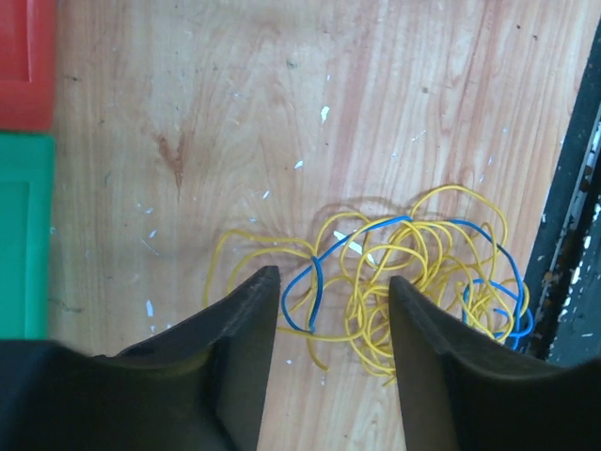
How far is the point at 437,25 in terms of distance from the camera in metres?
0.184

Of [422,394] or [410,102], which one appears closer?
[422,394]

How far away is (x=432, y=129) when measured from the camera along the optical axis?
199mm

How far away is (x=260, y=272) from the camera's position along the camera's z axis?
0.474 feet

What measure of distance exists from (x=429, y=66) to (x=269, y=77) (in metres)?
0.076

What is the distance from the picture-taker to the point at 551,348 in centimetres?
26.1

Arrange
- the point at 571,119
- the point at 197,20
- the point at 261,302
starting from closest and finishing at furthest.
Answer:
the point at 261,302 < the point at 197,20 < the point at 571,119

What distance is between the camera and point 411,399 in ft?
0.321

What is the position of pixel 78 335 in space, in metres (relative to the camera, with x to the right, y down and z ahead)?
(-0.105, 0.052, 0.200)

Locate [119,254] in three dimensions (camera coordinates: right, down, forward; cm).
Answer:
(-8.2, 1.3, 19.2)

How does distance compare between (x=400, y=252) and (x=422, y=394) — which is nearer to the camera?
(x=422, y=394)

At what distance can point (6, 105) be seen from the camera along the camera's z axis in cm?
13.1

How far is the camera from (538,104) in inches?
8.02

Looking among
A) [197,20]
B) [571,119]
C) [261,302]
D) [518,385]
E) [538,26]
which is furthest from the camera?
[571,119]

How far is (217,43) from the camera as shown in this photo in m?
0.172

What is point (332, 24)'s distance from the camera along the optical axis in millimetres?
177

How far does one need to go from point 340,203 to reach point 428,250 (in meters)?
0.058

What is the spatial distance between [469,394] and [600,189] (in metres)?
0.239

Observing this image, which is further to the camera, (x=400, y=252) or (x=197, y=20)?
(x=400, y=252)

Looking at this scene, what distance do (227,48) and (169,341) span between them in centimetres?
13.3

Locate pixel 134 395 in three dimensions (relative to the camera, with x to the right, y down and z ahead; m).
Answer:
(-0.020, 0.020, 0.050)

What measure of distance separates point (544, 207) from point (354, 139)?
0.124 meters

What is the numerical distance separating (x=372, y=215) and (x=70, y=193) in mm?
138
